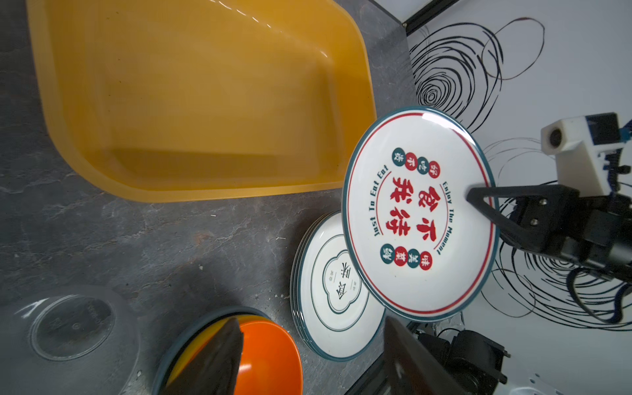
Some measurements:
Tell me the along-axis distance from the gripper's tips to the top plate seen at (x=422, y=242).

12.9 centimetres

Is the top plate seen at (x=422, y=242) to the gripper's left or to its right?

Right

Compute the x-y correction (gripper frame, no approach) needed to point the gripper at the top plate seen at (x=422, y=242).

Right: 11.8 centimetres and down: 5.4 centimetres

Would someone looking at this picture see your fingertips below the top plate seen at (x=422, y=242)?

Yes

